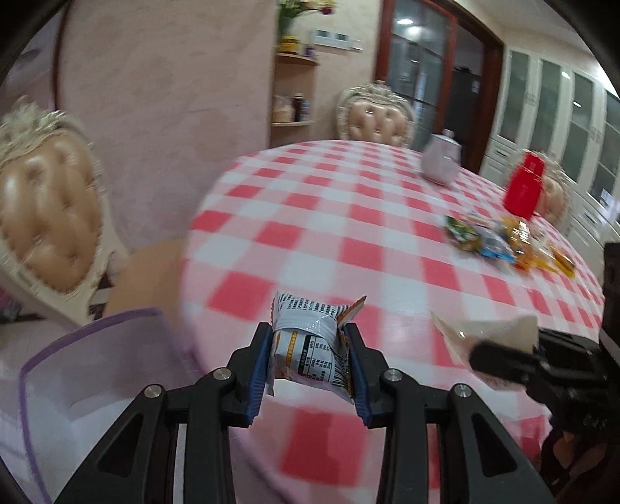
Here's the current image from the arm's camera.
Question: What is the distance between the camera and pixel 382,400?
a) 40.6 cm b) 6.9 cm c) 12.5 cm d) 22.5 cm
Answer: b)

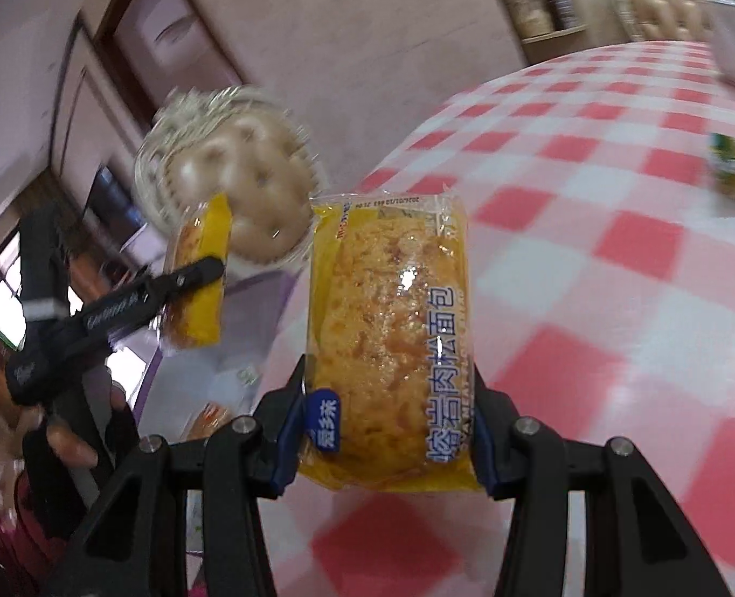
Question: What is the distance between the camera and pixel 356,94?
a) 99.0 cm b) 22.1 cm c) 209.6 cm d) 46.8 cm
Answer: a)

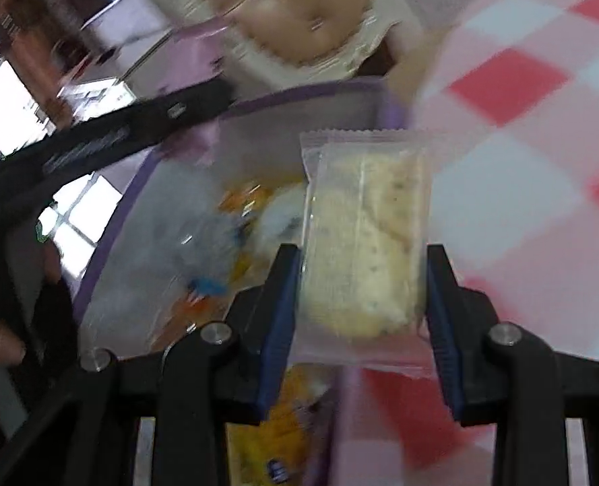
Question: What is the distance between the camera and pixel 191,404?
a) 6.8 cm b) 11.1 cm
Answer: a)

